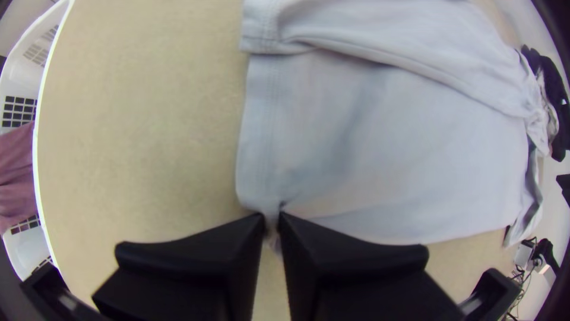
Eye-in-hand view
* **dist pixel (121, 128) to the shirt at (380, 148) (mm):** 180
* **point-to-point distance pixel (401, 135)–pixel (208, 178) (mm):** 135
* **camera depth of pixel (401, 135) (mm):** 124
